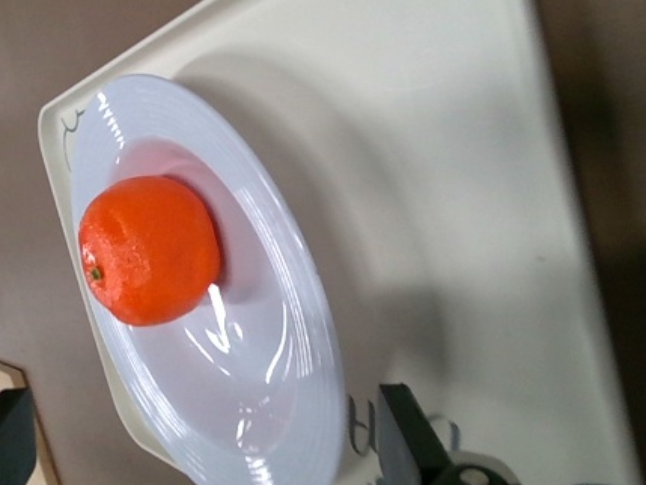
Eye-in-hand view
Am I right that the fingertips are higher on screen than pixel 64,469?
yes
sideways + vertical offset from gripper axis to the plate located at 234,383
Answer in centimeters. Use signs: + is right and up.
(0.6, -7.0)
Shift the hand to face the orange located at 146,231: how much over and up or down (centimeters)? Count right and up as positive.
(-3.3, 2.5)
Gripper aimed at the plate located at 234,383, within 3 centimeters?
no
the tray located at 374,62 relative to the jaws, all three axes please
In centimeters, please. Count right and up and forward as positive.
(5.5, 9.6, 4.4)
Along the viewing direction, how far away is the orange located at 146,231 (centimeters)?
26.6
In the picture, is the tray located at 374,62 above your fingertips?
yes
